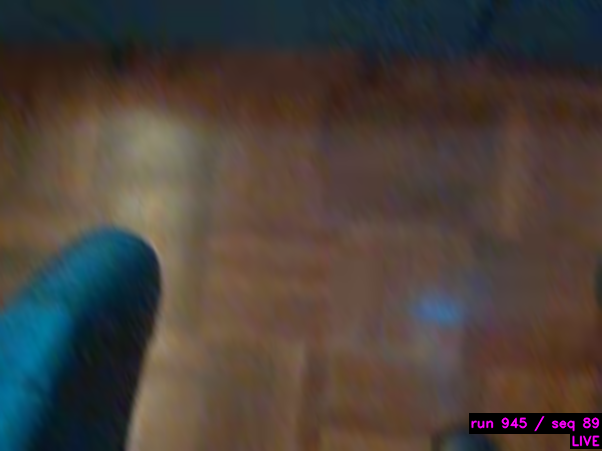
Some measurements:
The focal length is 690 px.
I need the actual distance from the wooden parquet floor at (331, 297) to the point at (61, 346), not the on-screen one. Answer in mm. 596 mm
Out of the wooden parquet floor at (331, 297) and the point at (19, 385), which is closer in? The point at (19, 385)
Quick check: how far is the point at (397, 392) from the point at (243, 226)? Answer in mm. 219 mm
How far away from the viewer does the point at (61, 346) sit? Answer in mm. 70 mm
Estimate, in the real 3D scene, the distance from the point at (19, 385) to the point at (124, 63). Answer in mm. 690 mm
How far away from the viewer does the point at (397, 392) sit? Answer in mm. 645 mm
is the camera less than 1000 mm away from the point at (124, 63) Yes
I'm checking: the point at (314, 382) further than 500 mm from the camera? Yes
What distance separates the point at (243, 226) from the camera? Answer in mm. 678 mm
